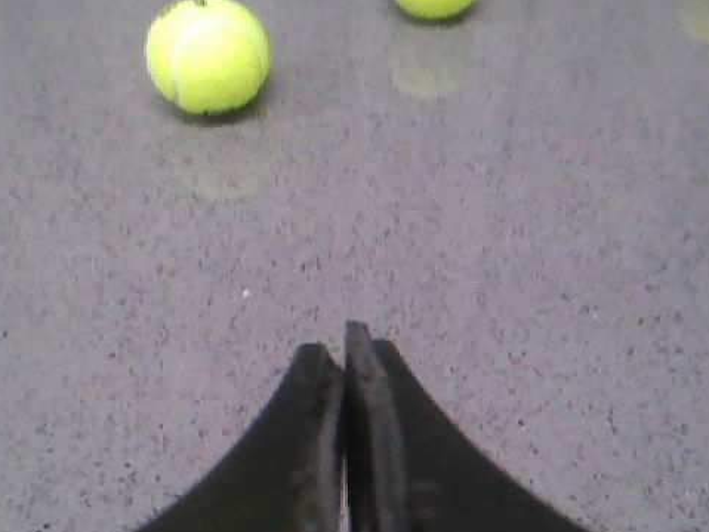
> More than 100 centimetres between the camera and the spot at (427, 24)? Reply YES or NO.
NO
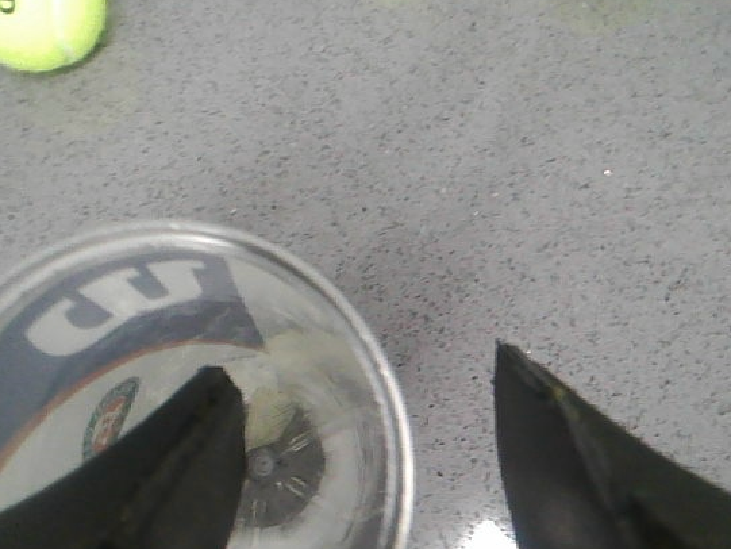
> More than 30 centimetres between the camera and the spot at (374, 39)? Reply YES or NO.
YES
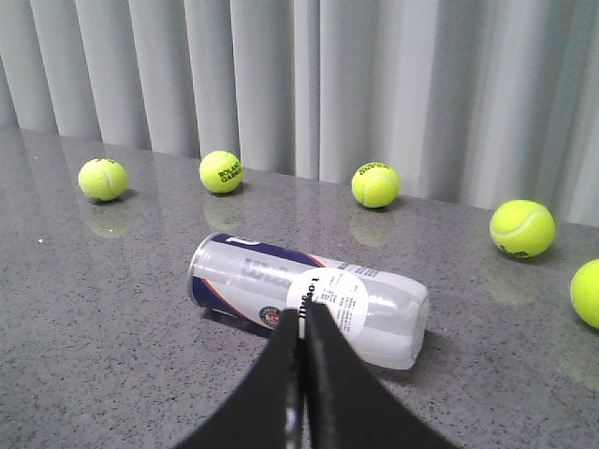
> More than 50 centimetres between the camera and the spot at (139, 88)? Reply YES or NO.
YES
